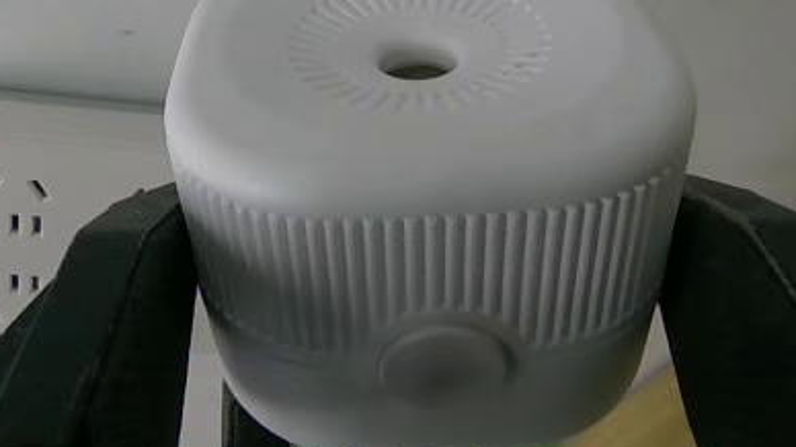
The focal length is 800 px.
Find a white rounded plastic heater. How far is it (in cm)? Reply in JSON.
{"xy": [429, 165], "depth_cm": 7.2}
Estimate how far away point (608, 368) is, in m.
0.09
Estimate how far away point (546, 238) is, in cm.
7.4
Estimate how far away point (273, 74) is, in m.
0.09
